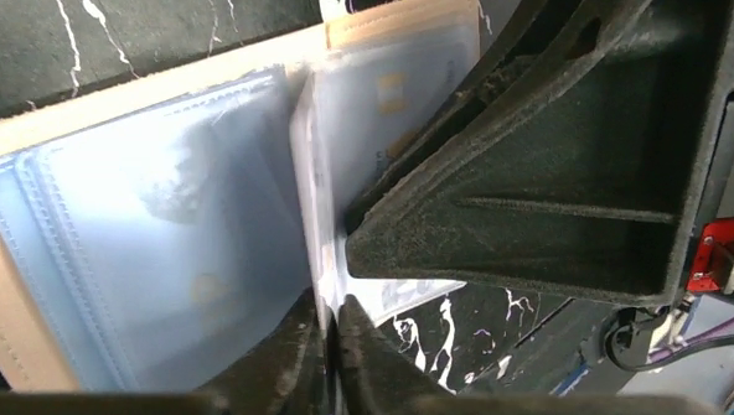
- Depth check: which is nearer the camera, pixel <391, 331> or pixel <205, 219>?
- pixel <205, 219>
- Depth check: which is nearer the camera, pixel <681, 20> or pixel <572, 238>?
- pixel <681, 20>
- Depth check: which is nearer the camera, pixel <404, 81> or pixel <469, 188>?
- pixel <469, 188>
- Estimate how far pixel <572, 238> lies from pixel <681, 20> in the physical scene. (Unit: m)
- 0.055 meters
